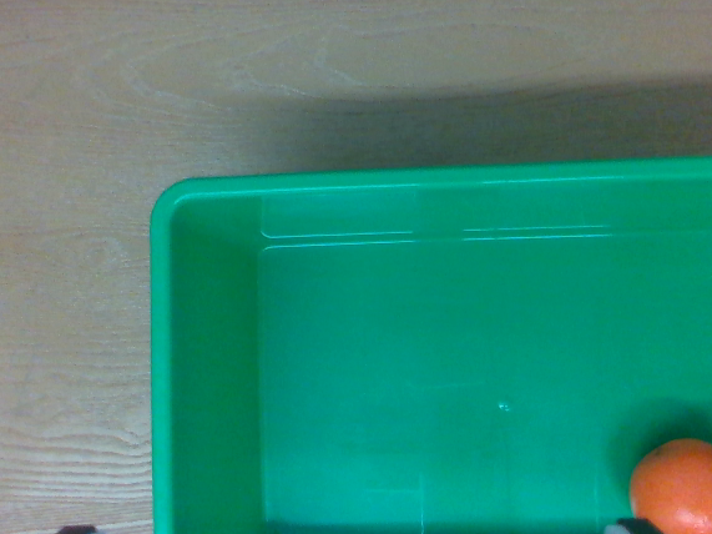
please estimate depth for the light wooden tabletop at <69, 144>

approx. 55.6 cm

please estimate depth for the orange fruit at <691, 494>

approx. 45.6 cm

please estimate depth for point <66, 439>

approx. 55.4 cm

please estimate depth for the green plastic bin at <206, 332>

approx. 45.5 cm

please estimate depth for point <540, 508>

approx. 52.3 cm

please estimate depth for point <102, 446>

approx. 55.2 cm

